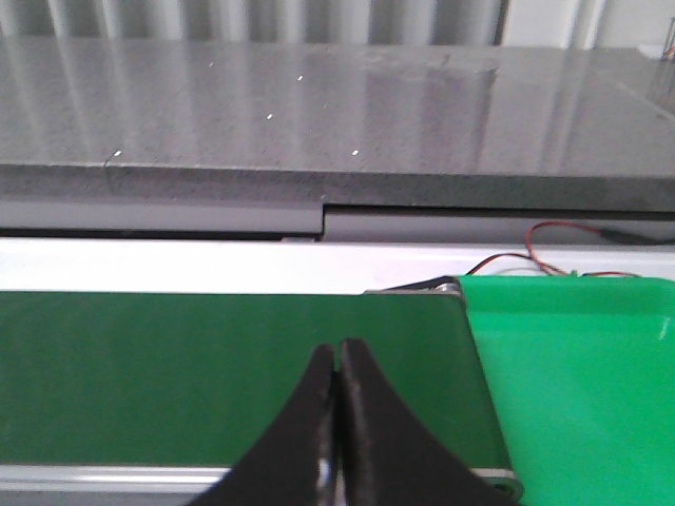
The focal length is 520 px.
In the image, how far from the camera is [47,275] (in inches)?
21.26

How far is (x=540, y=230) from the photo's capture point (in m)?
0.59

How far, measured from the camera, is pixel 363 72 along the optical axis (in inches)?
34.29

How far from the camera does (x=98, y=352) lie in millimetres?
350

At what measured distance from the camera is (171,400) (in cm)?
31.8

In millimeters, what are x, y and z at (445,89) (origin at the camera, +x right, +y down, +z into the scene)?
(171, -232, 797)

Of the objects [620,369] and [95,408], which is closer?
[95,408]

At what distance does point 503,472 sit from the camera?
27.7 cm

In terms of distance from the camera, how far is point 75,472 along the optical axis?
0.28 meters

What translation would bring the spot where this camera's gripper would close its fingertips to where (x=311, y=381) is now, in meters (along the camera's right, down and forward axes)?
(-0.007, -0.007, -0.024)

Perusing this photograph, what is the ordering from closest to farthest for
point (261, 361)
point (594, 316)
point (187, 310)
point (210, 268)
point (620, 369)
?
point (261, 361) < point (187, 310) < point (620, 369) < point (594, 316) < point (210, 268)

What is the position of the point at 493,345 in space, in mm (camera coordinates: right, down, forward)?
(139, 92, 457)

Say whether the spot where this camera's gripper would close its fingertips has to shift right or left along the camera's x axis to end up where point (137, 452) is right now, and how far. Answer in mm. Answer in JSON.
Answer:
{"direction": "left", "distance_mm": 111}

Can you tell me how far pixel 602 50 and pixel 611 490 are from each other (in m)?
0.92

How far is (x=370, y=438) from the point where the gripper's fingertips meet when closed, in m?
0.04

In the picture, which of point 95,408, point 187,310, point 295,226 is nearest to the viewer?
point 95,408

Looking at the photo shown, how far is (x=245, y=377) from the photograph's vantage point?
33.4 centimetres

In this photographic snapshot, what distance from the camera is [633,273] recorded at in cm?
55.3

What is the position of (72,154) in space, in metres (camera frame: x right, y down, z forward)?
(-0.281, -0.093, 0.561)

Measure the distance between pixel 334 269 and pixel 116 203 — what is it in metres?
0.25

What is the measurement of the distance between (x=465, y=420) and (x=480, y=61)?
780 millimetres

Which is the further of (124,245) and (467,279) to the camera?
(124,245)

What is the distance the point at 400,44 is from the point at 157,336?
2.757ft

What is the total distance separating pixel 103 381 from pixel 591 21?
1051 millimetres

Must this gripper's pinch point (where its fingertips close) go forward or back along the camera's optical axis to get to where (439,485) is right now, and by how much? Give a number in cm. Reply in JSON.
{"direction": "back", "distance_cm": 5.3}

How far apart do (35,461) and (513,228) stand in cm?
49.6
